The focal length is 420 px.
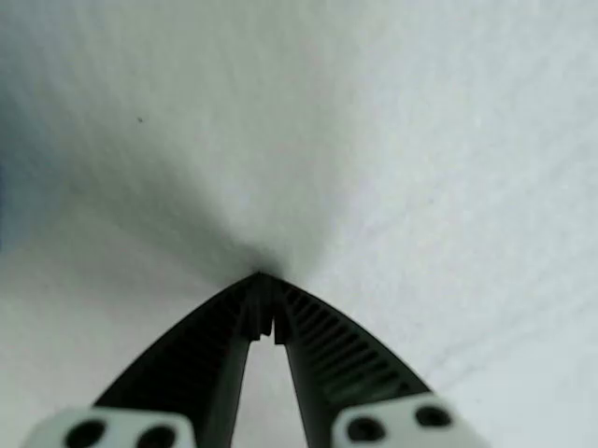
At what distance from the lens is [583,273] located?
0.505ft

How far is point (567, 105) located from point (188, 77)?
106mm

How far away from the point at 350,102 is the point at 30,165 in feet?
0.300

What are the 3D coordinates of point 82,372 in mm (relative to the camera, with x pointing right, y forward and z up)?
(-84, 165, -58)

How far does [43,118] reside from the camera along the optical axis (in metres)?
0.113

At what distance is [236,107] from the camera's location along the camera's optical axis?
4.49 inches

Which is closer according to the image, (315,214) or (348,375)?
(348,375)

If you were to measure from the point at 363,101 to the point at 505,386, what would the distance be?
14.7 centimetres

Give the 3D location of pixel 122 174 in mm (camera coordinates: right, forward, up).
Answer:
(-51, 122, 15)

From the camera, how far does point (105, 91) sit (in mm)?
110

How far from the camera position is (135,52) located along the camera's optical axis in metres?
0.105

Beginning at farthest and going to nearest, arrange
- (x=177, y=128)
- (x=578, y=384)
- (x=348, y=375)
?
(x=578, y=384) → (x=177, y=128) → (x=348, y=375)

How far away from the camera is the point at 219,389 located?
3.33 inches

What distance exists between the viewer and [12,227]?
12.9 cm

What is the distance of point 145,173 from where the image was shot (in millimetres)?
122

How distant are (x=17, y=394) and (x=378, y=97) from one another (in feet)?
0.580

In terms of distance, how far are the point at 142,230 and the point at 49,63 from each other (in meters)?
0.052

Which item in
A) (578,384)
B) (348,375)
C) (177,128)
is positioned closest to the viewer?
(348,375)

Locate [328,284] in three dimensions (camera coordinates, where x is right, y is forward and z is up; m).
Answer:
(0.010, 0.149, -0.021)

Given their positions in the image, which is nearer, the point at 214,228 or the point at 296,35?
the point at 296,35

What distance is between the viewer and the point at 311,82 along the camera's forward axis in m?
0.112

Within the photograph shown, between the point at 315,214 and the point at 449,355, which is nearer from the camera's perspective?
the point at 315,214

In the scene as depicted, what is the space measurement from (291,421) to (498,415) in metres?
0.098
